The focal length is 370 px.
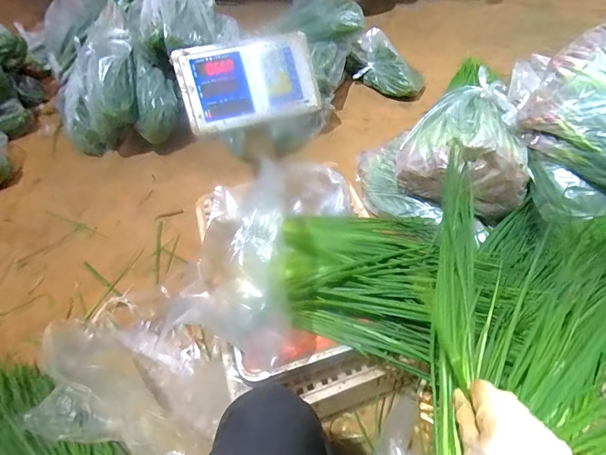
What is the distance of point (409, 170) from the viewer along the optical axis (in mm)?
915

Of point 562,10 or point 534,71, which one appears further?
point 562,10

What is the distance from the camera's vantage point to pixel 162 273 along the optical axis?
1041 millimetres

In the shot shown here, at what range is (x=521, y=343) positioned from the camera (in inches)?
31.63

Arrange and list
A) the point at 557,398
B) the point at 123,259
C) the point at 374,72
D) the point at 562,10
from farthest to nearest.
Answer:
1. the point at 562,10
2. the point at 374,72
3. the point at 123,259
4. the point at 557,398

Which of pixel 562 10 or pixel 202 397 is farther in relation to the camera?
pixel 562 10

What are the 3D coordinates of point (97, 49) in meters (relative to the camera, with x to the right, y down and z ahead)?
(-0.653, -0.567, 1.233)

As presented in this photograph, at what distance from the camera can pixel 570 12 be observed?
1.65 meters

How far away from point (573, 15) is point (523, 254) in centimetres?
149.8

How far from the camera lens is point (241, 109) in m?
0.67

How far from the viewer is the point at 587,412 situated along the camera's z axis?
731mm

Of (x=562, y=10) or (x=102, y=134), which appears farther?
(x=562, y=10)

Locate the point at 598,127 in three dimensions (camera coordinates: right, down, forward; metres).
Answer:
(0.573, -0.193, 0.678)

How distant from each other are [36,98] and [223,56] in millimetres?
1352

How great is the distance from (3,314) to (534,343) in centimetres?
133.4

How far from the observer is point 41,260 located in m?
1.12

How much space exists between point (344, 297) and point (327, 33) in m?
1.09

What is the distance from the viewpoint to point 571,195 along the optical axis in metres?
0.74

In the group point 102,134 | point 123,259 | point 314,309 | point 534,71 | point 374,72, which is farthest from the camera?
point 374,72

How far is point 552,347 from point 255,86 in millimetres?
824

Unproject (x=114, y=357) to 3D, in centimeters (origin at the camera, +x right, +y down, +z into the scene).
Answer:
(-38.1, 26.4, 78.3)

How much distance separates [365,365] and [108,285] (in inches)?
29.01

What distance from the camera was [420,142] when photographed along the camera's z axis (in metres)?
0.89
